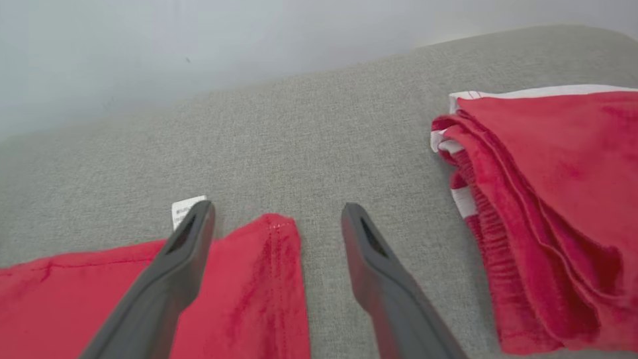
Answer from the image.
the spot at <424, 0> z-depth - 50.2 centimetres
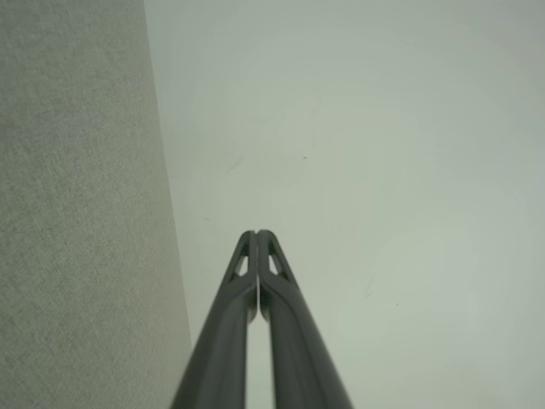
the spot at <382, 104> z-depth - 54.5 centimetres
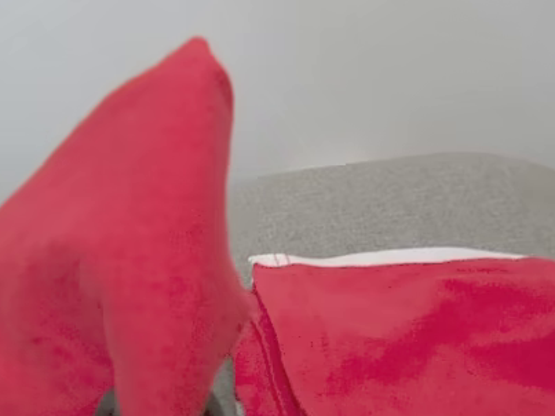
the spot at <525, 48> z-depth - 68.2 centimetres
